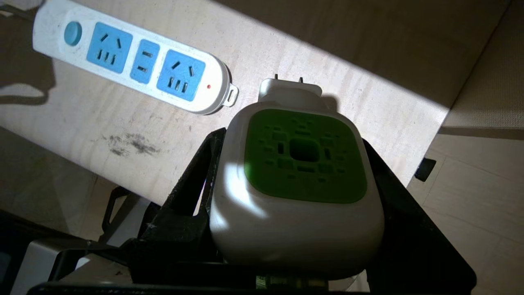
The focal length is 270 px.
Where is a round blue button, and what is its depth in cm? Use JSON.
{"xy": [73, 33], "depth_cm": 22.0}
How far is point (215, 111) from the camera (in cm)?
24.6
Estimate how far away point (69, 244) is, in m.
0.46
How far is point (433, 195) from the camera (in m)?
0.91
